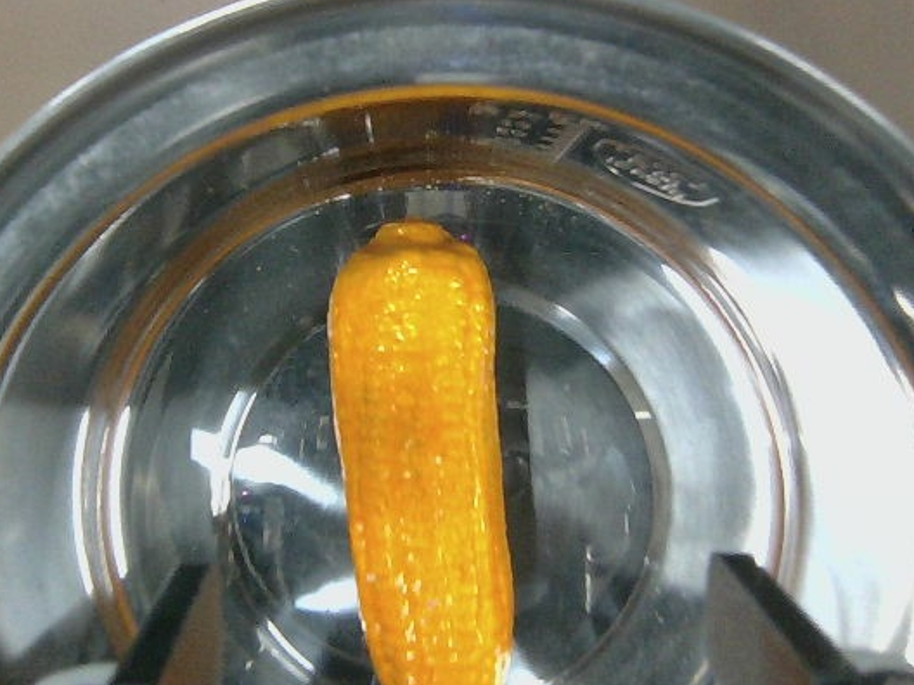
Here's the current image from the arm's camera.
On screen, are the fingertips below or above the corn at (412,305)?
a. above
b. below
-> b.
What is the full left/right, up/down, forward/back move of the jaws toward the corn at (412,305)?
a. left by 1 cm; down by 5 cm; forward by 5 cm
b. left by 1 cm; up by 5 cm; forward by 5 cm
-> b.
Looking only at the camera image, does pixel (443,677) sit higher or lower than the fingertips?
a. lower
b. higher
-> a.
